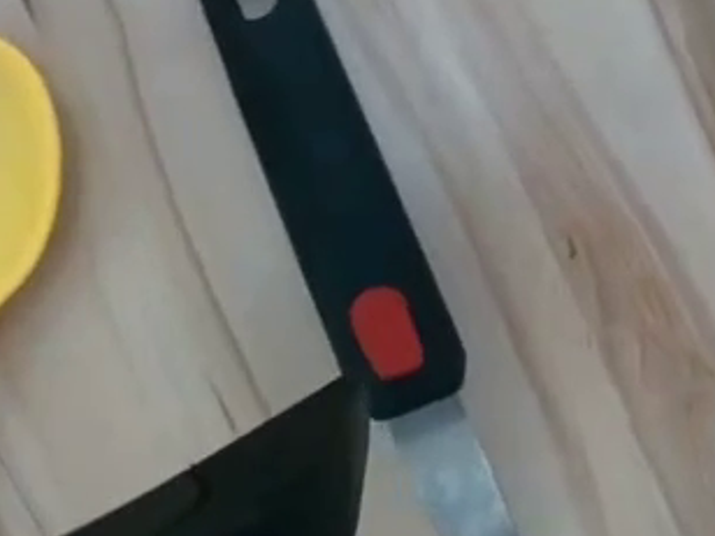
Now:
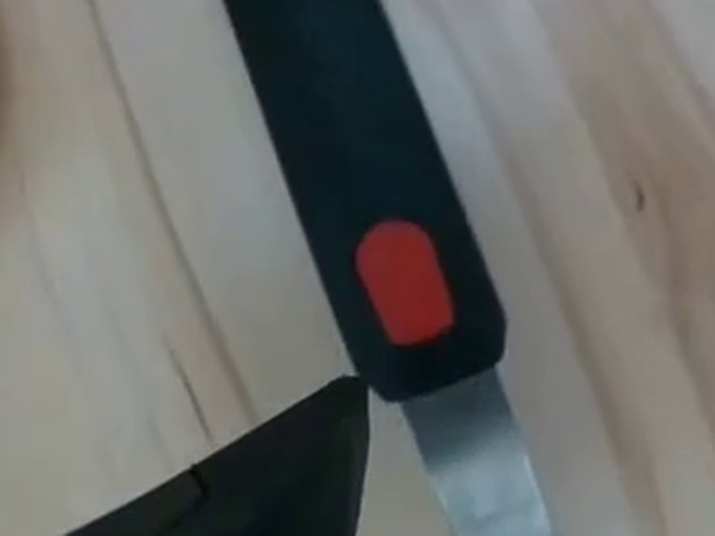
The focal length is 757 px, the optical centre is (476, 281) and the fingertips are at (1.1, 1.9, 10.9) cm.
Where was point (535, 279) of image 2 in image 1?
[490, 317]
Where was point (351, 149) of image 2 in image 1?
[343, 229]
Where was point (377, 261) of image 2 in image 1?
[365, 318]
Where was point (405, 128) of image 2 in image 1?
[382, 209]
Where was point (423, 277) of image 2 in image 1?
[400, 329]
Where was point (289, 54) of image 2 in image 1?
[292, 154]
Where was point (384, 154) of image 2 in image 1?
[367, 232]
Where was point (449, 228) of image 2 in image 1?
[419, 287]
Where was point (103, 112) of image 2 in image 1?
[153, 197]
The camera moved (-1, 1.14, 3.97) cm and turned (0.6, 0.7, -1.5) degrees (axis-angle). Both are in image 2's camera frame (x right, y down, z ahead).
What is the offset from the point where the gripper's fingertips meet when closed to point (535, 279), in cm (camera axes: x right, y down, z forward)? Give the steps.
Match in image 1: (490, 317)
Lens distortion: small
Without the rotation = (490, 317) rotated by (-0.6, -0.7, 1.5) degrees = (480, 325)
Disparity in x = 480 - 535 = -55 px
Pixels from centre = 480 - 476 = 4 px
Depth = (focal length * move right - pixels from centre * move ahead) / disparity = (757 * (-1) - 4 * 3.97) / (-55) = (-757 - 15.88) / (-55) = -772.88 / (-55) = 14.1 cm
Right of the camera = (x - centre x) * depth / focal length = (535 - 476) * 14.1 / 757 = 1.1 cm
Down from the camera = (y - centre y) * depth / focal length = (279 - 281) * 14.1 / 757 = 0.0 cm
Offset = (right, down, depth) - fingertips = (1.1, 0.0, 14.1) - (1.1, 1.9, 10.9) = (0.0, -1.9, 3.2) cm
Would closing now pinch that exact spot? no
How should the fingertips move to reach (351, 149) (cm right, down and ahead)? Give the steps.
Match in image 1: (343, 229)
Lens distortion: small
Without the rotation = (343, 229) rotated by (-0.6, -0.7, 1.5) degrees = (335, 233)
Disparity in y = 233 - 149 = 84 px
Pixels from centre = 233 - 281 = -48 px
Depth = (focal length * move down - pixels from centre * move ahead) / disparity = (757 * 1.14 - (-48) * 3.97) / 84 = (862.98 - (-190.56)) / 84 = 1053.54 / 84 = 12.5 cm
Right of the camera = (x - centre x) * depth / focal length = (351 - 476) * 12.5 / 757 = -2.1 cm
Down from the camera = (y - centre y) * depth / focal length = (149 - 281) * 12.5 / 757 = -2.2 cm
Offset = (right, down, depth) - fingertips = (-2.1, -2.2, 12.5) - (1.1, 1.9, 10.9) = (-3.2, -4.1, 1.6) cm
Would closing now pinch that exact spot? no
